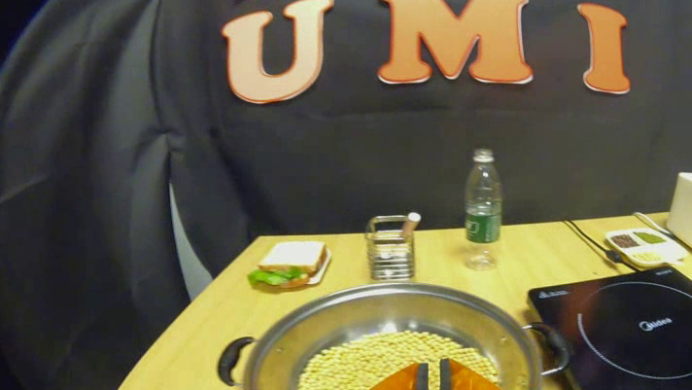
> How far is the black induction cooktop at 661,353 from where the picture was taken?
Maybe 143 mm.
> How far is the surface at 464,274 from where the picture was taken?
Maybe 489 mm.
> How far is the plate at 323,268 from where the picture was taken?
Maybe 563 mm.
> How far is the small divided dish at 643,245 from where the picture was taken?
Maybe 381 mm.
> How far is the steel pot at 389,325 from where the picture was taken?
Maybe 343 mm.
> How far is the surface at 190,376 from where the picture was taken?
Maybe 305 mm.
